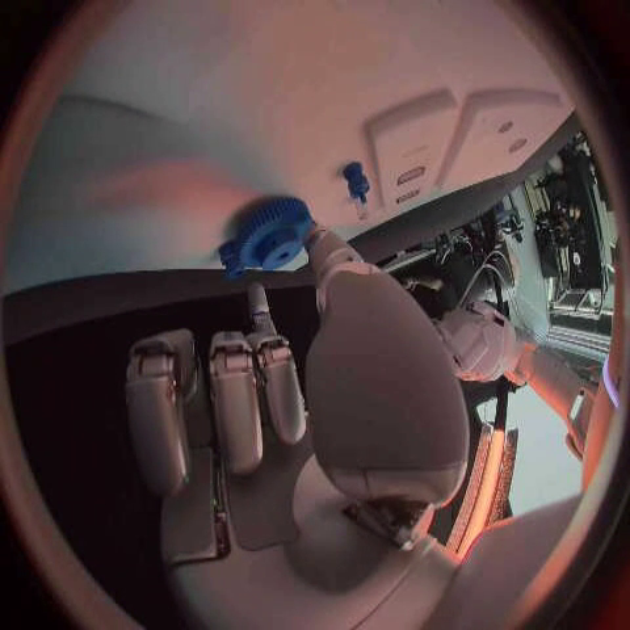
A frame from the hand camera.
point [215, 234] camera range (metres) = 0.113
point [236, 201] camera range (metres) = 0.093
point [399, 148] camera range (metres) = 0.079
